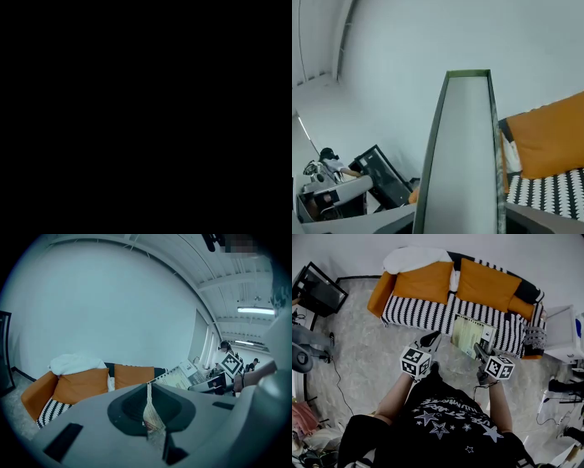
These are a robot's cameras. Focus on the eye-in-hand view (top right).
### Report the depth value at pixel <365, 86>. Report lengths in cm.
190.3 cm

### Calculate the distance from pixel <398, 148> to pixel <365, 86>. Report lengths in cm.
110.4 cm

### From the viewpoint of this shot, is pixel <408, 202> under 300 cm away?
Yes

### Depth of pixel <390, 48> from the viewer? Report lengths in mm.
1263 mm

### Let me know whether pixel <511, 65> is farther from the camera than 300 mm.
Yes

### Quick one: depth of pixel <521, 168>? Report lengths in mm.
588 mm

